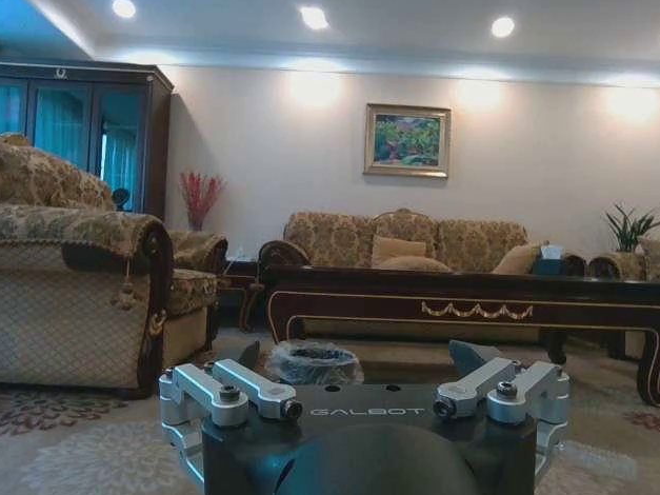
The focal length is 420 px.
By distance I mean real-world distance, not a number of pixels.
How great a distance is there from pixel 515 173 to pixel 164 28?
3496mm

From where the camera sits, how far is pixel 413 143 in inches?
154.62

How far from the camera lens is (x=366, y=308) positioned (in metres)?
1.681

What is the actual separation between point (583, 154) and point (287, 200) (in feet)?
9.358

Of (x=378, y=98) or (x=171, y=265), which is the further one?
(x=378, y=98)

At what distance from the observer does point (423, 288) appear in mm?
1678

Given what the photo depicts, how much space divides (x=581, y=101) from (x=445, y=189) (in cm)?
157.4

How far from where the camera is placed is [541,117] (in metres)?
3.950

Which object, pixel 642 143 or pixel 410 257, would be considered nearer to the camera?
pixel 410 257

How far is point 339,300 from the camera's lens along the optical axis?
1679mm

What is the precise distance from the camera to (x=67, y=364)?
148.1 cm

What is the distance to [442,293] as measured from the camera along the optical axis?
1682 millimetres

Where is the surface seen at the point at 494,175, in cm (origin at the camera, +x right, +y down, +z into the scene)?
(155.8, -68.3, 392.0)

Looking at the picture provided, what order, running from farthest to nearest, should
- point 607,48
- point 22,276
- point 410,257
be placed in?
1. point 607,48
2. point 410,257
3. point 22,276

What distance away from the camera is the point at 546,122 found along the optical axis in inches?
155.43

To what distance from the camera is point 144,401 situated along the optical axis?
1512mm

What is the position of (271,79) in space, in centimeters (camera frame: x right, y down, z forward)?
(-55.7, -159.5, 395.8)

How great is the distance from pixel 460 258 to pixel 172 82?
3120mm

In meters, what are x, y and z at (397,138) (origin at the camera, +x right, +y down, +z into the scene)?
(0.639, -1.029, 3.929)

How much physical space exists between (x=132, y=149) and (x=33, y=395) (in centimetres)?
252.4

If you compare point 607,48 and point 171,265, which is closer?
point 171,265

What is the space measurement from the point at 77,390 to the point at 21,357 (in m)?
0.233

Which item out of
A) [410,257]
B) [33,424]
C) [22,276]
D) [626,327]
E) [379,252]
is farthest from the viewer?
[379,252]
